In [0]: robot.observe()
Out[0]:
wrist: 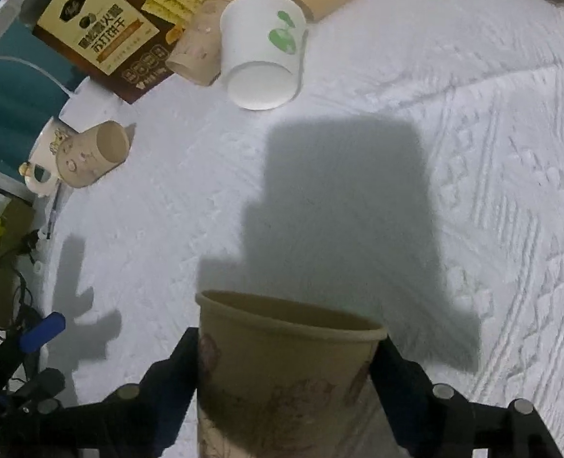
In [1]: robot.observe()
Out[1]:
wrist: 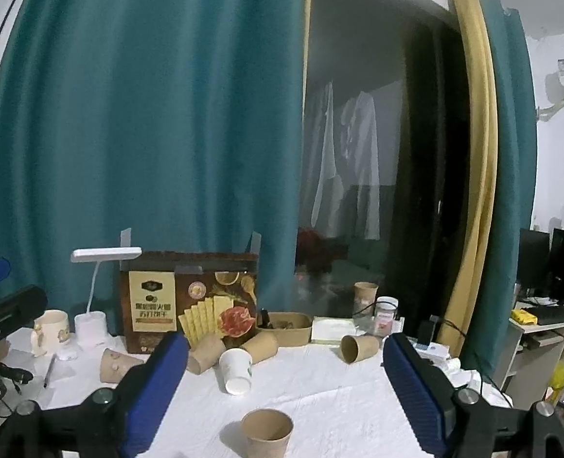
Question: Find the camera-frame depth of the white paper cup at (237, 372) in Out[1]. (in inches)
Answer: 21.5 in.

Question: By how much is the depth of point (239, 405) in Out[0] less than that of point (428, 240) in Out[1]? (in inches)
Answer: 46.3 in.

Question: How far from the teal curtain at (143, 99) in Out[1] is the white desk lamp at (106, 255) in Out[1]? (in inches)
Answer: 16.4 in.

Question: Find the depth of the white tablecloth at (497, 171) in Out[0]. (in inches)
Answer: 4.8 in.

